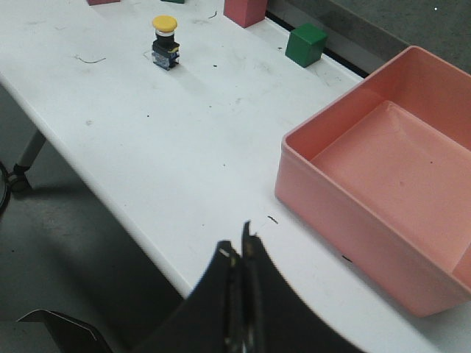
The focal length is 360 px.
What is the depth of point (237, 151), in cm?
51.2
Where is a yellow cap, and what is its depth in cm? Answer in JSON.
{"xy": [164, 23], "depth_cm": 54.8}
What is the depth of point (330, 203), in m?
0.39
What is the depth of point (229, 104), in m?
0.57
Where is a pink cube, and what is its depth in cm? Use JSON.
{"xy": [246, 12], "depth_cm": 68.0}
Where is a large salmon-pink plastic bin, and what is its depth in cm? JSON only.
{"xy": [375, 170], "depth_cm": 51.2}
